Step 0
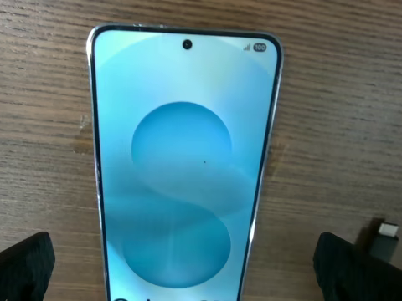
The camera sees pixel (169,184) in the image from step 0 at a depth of 11.8 cm.
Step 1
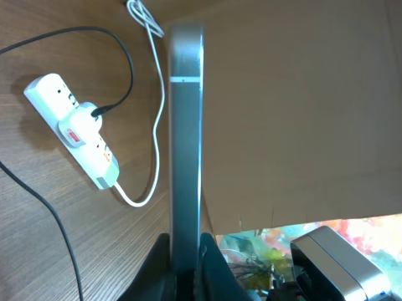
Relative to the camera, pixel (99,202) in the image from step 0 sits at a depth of 12.1 cm.
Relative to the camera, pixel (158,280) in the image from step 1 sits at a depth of 6.2 cm.
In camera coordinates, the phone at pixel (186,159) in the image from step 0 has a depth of 11.5 cm.
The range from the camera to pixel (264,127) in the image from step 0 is 11.4 cm.
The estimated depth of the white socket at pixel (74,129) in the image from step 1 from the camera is 37.4 cm.
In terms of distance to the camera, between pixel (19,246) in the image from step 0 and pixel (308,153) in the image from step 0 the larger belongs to pixel (308,153) in the image from step 0.
